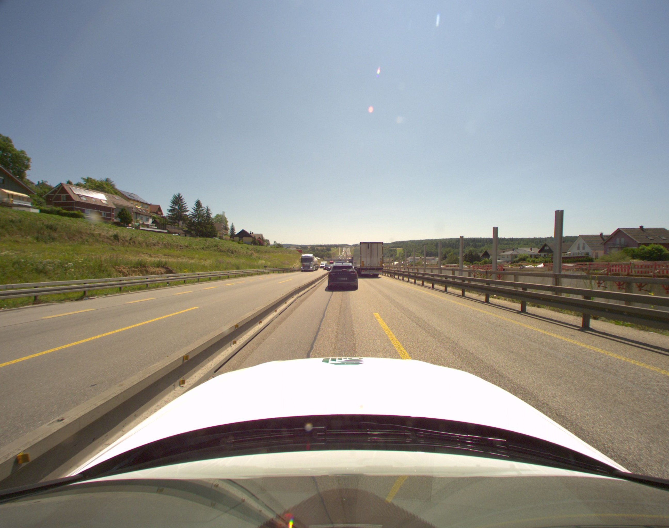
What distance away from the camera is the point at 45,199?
69083 mm

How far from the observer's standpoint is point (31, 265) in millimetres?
14699

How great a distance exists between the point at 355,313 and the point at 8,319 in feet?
35.4

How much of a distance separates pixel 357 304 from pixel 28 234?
45201mm

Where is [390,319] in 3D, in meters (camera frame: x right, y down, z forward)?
(1.40, 1.52, 6.84)

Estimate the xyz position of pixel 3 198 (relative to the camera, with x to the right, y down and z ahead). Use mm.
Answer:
(-62951, -11768, 46893)

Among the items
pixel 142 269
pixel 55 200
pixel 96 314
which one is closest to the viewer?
pixel 96 314

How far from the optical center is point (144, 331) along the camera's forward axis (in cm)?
589

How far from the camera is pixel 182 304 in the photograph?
10.1 m

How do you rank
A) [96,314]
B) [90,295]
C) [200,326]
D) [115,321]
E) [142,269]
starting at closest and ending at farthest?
[200,326] < [115,321] < [96,314] < [90,295] < [142,269]

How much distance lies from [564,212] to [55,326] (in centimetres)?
1946

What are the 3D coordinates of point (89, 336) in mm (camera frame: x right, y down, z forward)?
(-5565, 1618, 5575)

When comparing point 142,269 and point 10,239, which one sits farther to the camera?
point 10,239

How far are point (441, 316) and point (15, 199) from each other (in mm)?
79356

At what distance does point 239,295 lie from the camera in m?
12.8

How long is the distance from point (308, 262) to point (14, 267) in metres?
40.0

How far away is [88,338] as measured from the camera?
5310mm

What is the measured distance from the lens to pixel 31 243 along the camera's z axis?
100 ft

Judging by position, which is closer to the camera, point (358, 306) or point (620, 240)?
point (358, 306)

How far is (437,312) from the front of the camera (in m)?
7.79

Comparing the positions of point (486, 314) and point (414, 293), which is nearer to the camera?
point (486, 314)

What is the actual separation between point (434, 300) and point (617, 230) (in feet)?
321

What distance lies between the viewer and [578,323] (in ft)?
20.3
